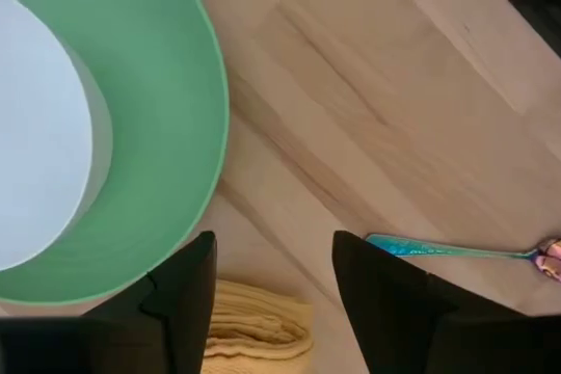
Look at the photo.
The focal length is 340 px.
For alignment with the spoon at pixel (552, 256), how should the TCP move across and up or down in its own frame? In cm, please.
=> 20.3 centimetres right, 6.7 centimetres down
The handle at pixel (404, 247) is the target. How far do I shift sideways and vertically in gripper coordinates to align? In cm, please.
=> 10.4 centimetres right, 6.7 centimetres down
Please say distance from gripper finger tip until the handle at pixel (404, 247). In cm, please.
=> 17.2 centimetres
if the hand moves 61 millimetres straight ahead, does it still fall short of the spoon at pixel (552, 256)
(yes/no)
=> yes
